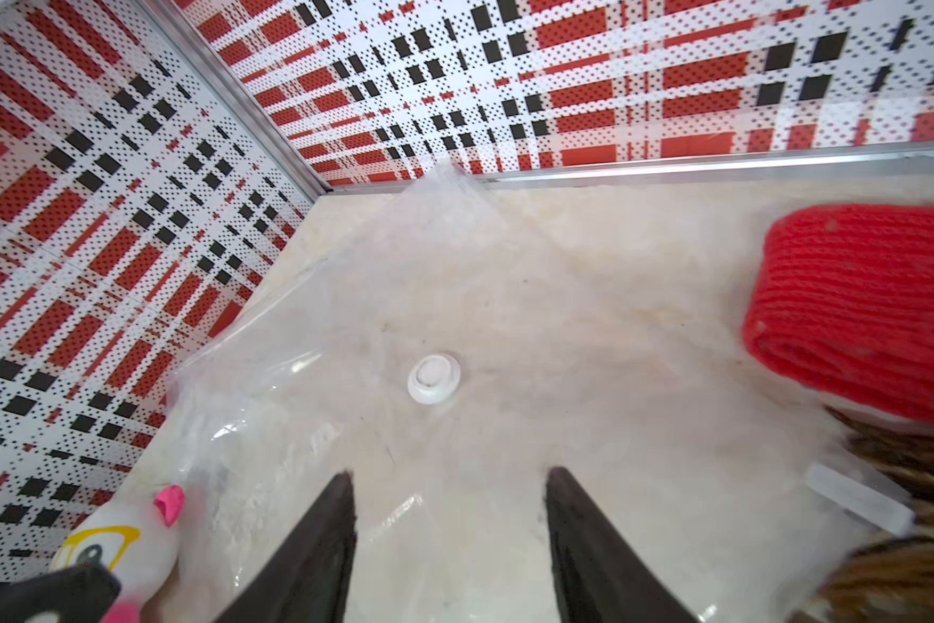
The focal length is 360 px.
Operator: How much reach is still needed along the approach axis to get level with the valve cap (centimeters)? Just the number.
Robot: 23.3
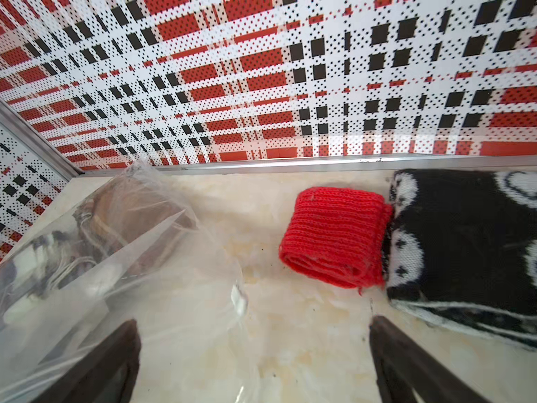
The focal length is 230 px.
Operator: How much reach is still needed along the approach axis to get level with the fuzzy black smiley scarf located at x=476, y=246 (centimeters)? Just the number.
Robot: 13.2
